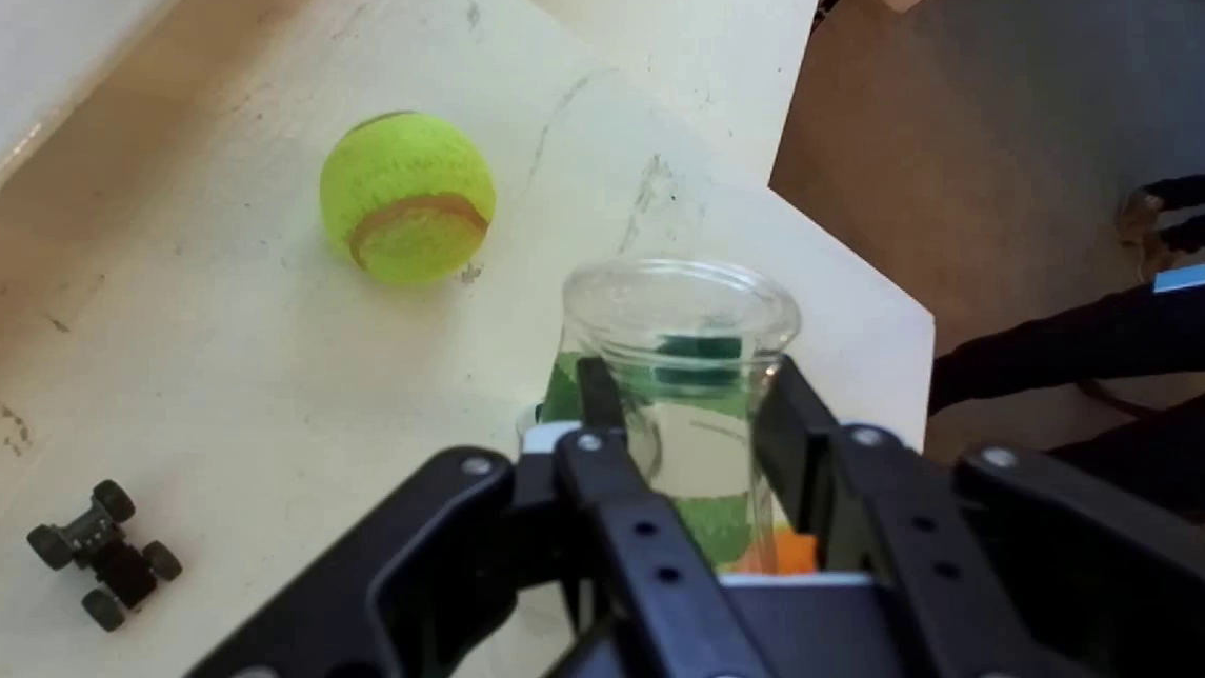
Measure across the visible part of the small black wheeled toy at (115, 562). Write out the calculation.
Physical span ≈ 3.1 cm
Endpoints: (77, 518), (145, 597)
Span in pixels = √((145 − 77)² + (597 − 518)²) = 104 px
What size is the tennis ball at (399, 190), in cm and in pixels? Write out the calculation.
Physical span ≈ 5.9 cm
Endpoints: (342, 138), (470, 254)
Span in pixels = √((470 − 342)² + (254 − 138)²) = 173 px
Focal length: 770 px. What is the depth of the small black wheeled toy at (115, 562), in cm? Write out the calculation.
Depth = focal length × physical span ÷ span in pixels = 770 × 3.1 ÷ 104 = 23.0 cm
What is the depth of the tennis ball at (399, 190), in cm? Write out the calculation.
Depth = focal length × physical span ÷ span in pixels = 770 × 5.9 ÷ 173 = 26.3 cm
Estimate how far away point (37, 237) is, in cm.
25.3
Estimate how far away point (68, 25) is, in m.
0.21
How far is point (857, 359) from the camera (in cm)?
43.7
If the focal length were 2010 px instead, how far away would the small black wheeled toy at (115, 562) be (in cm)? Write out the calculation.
Depth = focal length × physical span ÷ span in pixels = 2010 × 3.1 ÷ 104 = 59.9 cm
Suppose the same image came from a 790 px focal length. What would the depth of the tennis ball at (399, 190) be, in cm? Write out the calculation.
Depth = focal length × physical span ÷ span in pixels = 790 × 5.9 ÷ 173 = 26.9 cm
